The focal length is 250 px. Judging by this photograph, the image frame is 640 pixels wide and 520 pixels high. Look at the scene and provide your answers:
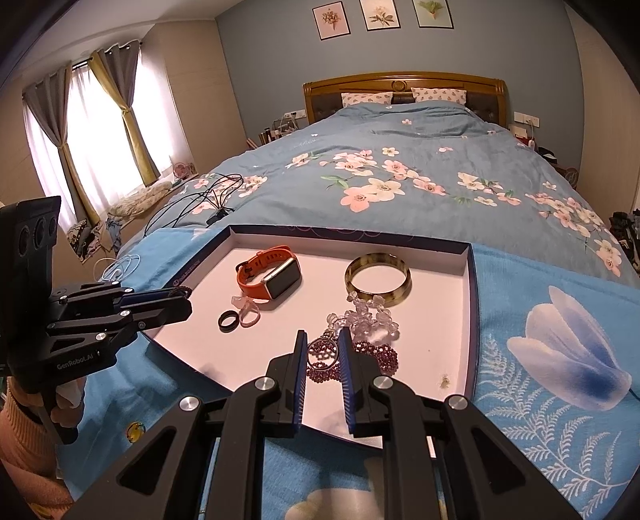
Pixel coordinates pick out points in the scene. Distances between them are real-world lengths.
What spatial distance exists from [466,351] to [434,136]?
1273 millimetres

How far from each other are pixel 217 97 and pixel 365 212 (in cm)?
268.7

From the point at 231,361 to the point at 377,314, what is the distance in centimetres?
12.8

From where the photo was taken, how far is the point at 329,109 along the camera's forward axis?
1856mm

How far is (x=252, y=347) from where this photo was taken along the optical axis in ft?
0.649

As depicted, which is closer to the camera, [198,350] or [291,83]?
[198,350]

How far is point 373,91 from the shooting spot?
1594mm

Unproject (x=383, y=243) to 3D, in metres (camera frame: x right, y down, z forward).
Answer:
(0.062, -0.033, 0.240)

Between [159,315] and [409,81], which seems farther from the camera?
[409,81]

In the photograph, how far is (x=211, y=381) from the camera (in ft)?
0.490

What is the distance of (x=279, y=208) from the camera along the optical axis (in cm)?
52.4

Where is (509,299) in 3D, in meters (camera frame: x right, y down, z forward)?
(0.171, 0.021, 0.175)

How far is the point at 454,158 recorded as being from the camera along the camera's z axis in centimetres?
74.9

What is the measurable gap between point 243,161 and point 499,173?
1.160m

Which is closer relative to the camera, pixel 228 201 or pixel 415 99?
pixel 228 201

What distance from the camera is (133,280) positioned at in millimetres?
324

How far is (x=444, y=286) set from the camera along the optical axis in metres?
0.208
